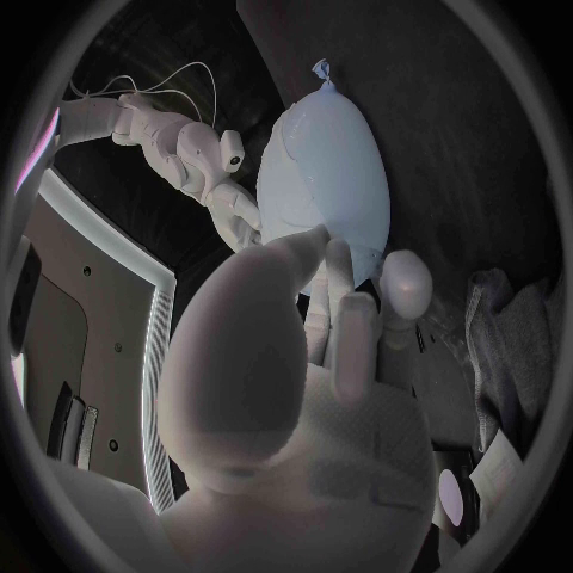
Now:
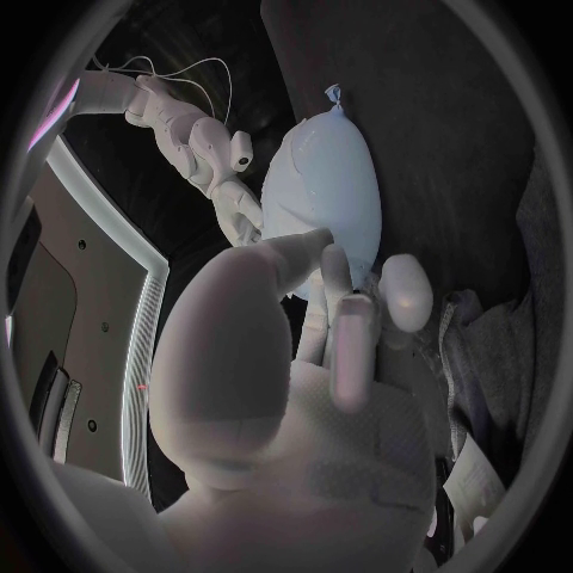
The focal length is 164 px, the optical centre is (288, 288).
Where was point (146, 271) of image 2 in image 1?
[153, 286]
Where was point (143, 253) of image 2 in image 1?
[149, 269]
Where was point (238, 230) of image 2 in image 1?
[236, 234]
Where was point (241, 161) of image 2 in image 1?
[233, 161]
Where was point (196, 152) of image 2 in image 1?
[185, 160]
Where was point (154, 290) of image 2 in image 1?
[163, 304]
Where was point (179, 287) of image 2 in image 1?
[186, 298]
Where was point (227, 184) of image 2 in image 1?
[220, 187]
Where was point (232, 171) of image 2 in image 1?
[224, 173]
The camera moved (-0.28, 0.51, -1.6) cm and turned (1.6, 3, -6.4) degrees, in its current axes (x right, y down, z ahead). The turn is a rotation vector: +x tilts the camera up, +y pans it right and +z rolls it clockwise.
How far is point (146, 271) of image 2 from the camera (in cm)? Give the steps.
Same point in image 1: (153, 286)
Lens distortion: too large to triangulate
Depth ≈ 118.4 cm
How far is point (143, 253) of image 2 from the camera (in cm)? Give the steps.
Same point in image 1: (149, 269)
Lens distortion: too large to triangulate
Depth ≈ 117.2 cm
